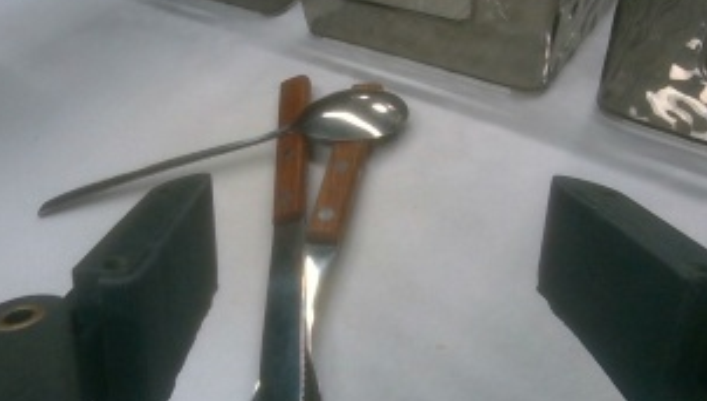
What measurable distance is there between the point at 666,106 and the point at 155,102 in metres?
0.254

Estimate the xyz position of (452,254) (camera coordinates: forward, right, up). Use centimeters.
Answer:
(19.2, 3.7, -2.0)

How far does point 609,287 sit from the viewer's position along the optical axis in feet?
0.268

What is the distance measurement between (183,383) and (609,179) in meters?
0.175

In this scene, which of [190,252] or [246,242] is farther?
[246,242]

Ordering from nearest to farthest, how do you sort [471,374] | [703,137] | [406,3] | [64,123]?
[471,374]
[703,137]
[406,3]
[64,123]

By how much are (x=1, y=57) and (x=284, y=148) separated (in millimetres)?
281

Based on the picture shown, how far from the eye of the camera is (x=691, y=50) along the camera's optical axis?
0.180 m

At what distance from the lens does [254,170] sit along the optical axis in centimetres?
23.8

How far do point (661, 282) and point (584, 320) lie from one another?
21 millimetres

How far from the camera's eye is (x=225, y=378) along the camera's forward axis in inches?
6.81

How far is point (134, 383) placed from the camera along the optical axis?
6.7cm

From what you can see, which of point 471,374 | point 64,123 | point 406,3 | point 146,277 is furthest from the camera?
point 64,123

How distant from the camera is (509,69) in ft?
0.770

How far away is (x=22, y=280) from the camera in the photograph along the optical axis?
8.48 inches

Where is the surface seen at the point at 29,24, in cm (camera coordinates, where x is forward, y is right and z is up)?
(39.1, -26.2, 14.2)

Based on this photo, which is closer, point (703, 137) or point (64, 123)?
point (703, 137)

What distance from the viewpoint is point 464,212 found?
0.204 metres

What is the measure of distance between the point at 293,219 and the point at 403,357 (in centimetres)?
6.7

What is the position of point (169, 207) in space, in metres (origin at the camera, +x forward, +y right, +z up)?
(0.082, -0.030, -0.001)

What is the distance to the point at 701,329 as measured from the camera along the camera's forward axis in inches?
2.69

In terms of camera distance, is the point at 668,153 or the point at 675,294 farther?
the point at 668,153

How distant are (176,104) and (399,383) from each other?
0.201 meters
